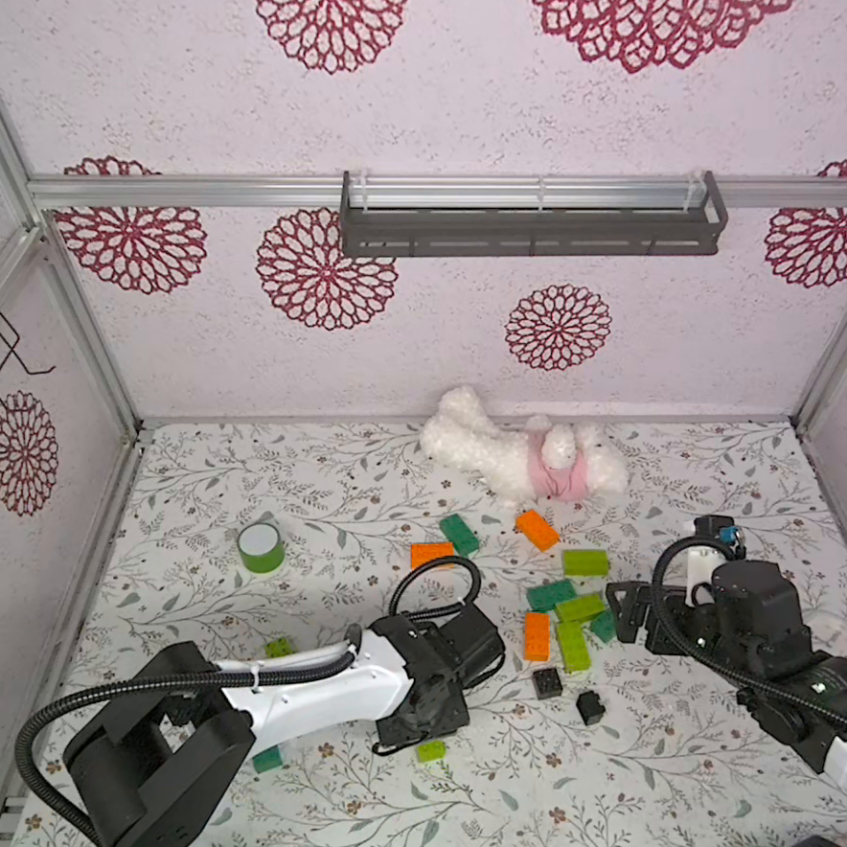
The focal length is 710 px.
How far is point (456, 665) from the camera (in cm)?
68.9
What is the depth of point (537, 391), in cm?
124.4
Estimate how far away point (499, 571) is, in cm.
104.5
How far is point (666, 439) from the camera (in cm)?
121.5
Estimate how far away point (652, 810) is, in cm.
83.7
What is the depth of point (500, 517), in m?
1.109
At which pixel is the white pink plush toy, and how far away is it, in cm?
(537, 460), 104.7 cm
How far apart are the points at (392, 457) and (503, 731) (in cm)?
48.9
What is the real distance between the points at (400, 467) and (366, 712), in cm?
62.4
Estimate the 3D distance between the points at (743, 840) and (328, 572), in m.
0.626
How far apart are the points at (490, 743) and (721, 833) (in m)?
0.281
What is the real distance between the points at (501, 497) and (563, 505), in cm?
10.1
